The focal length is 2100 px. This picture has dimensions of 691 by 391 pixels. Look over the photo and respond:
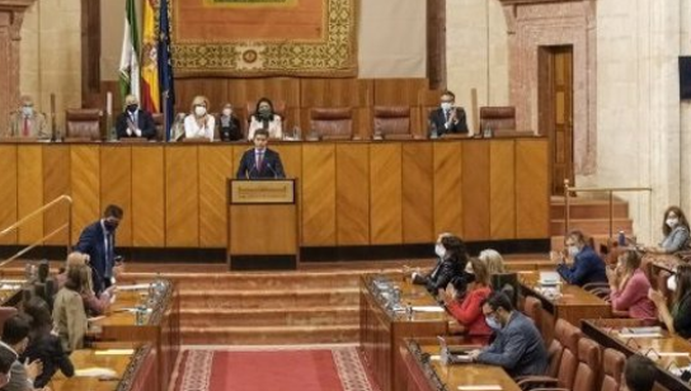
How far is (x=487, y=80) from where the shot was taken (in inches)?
1083

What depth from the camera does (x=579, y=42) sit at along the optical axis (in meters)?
26.1

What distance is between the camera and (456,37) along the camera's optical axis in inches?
1088

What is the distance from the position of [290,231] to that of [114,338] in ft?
21.7

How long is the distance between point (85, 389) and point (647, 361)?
3.60m

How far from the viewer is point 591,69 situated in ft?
85.0

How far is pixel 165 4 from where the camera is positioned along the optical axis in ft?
87.7

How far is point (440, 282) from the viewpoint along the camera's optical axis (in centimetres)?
1844

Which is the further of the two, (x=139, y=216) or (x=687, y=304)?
(x=139, y=216)

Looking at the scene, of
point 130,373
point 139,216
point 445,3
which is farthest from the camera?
point 445,3

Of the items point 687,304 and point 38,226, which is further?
point 38,226

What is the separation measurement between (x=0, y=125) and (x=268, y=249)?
5.50 meters

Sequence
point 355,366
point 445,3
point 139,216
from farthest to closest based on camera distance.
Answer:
1. point 445,3
2. point 139,216
3. point 355,366

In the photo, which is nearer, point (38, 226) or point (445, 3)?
point (38, 226)

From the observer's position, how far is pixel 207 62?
28172 millimetres

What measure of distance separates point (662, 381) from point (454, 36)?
15.6 metres

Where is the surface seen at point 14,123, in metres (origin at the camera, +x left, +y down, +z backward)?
(4.00, -0.87, -25.33)

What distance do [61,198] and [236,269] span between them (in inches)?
80.2

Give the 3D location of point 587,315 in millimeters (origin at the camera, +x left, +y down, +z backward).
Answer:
(-1894, 941, -16541)

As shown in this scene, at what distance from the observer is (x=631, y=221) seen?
24600 mm

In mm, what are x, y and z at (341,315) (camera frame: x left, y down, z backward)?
(45, 1215, -21271)

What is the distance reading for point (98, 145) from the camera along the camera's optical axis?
22.8 meters

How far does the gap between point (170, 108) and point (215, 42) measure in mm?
2491
